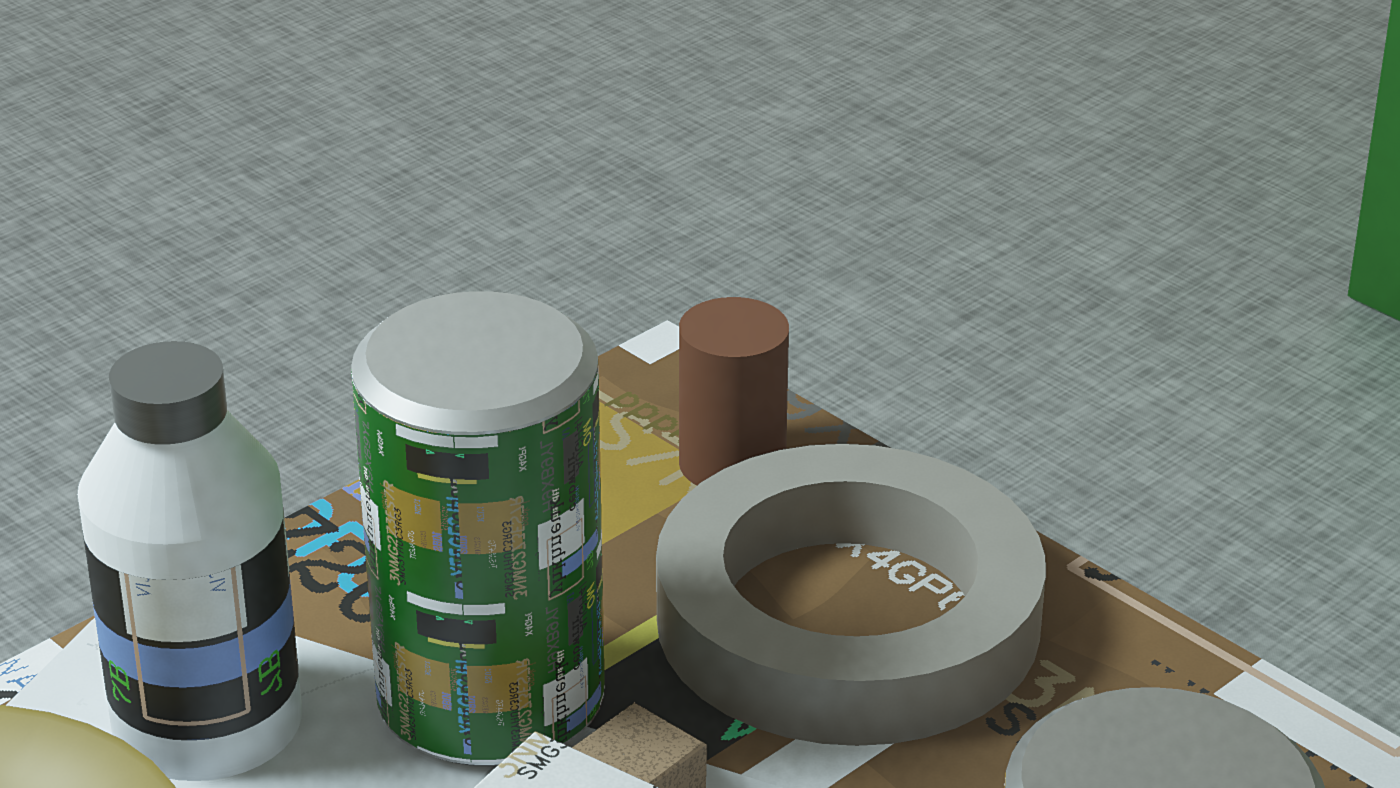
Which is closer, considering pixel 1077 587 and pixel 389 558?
pixel 389 558

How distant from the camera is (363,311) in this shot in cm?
239.0

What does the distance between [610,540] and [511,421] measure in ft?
0.540

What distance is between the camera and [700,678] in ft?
2.811

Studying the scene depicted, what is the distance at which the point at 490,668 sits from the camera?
0.808 metres

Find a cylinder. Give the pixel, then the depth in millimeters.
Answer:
[731,384], 921 millimeters

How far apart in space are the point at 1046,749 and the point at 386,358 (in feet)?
0.671

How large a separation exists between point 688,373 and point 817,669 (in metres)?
0.131

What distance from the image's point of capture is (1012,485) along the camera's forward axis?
2.195 m

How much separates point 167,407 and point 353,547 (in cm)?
15.9

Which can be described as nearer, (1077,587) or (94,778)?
(94,778)

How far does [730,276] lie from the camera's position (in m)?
2.436

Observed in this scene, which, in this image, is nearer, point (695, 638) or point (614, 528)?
point (695, 638)

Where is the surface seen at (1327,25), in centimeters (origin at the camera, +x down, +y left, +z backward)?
(-35.2, -59.9, -281.5)

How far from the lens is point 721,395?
0.923m

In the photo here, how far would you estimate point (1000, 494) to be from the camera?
2.965 ft

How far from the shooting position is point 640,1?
9.356ft

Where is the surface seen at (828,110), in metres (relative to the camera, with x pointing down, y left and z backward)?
(-0.257, -0.116, -2.672)
